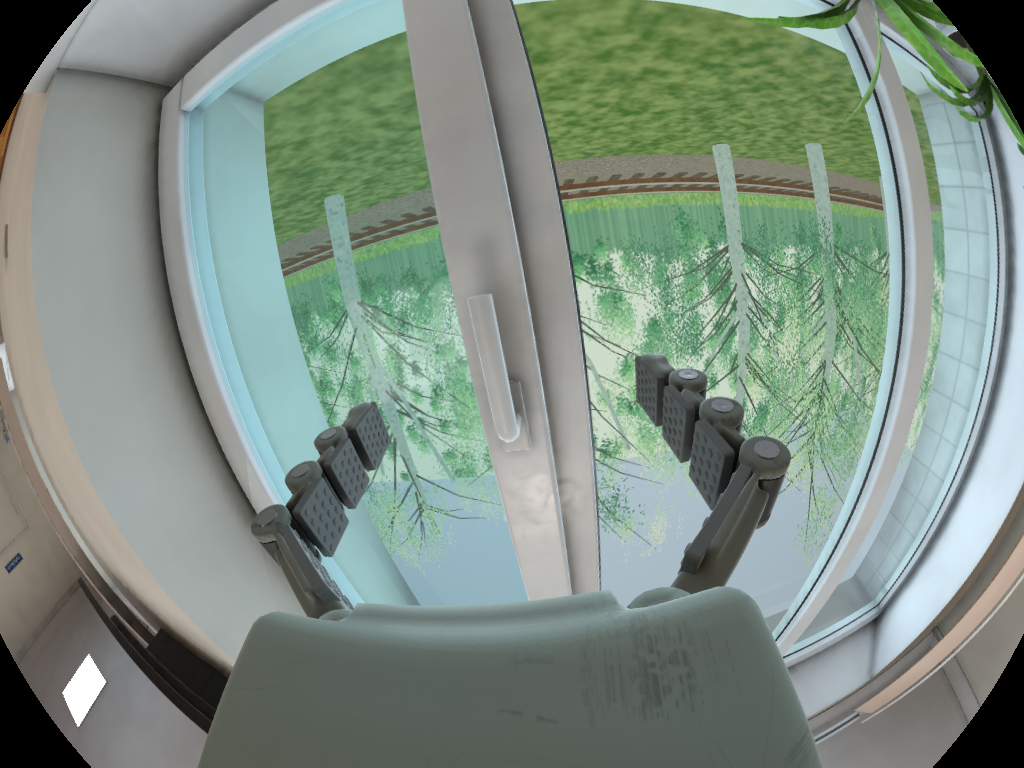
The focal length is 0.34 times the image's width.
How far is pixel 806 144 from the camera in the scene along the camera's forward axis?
3.667m

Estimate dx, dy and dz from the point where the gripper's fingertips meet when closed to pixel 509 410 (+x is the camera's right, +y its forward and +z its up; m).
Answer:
(0.001, 0.114, -0.013)

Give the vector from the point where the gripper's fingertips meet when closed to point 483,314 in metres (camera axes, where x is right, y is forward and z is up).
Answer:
(-0.017, 0.087, 0.056)

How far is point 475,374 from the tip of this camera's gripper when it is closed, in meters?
0.159

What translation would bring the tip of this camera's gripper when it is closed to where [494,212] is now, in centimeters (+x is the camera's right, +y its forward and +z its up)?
(-1.1, 10.4, 14.6)

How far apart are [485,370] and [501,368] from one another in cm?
1.2

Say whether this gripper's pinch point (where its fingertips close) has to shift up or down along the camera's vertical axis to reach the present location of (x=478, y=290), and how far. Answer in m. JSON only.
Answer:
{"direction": "up", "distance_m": 0.085}

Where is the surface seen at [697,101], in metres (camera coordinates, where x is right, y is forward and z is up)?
(2.465, 2.982, 3.753)

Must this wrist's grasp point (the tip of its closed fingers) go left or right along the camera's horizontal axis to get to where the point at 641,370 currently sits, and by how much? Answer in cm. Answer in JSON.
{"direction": "right", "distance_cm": 5.6}

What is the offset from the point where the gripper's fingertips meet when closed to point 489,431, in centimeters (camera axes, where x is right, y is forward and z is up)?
(-1.9, 17.5, -3.8)

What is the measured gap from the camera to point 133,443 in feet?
0.764

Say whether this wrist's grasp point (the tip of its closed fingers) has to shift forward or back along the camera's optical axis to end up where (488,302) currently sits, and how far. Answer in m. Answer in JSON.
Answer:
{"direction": "forward", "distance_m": 0.086}

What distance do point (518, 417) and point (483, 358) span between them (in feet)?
0.244

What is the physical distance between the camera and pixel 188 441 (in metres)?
0.327

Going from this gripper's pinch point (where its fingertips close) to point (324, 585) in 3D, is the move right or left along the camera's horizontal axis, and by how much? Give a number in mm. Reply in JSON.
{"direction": "left", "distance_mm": 40}

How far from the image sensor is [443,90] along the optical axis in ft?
0.703

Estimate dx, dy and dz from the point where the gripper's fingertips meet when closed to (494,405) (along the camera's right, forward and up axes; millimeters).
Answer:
(-10, 112, -9)

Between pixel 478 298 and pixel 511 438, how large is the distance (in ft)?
0.373

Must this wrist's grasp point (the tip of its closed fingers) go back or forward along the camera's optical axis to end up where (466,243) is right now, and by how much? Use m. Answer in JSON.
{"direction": "forward", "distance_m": 0.115}

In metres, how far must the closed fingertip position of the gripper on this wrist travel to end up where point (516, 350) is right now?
0.149
